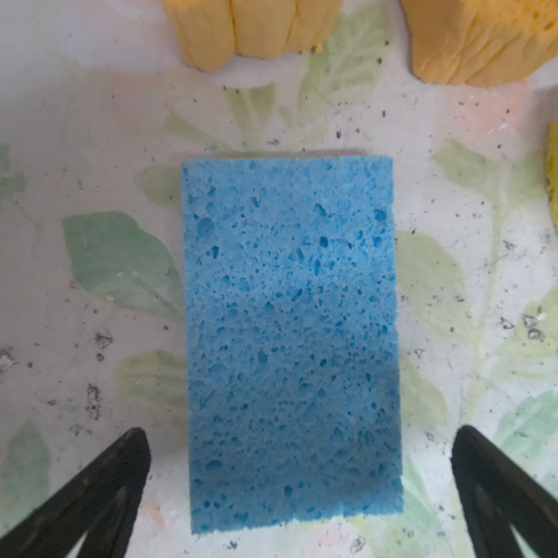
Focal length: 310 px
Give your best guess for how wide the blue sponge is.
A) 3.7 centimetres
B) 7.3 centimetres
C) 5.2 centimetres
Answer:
B) 7.3 centimetres
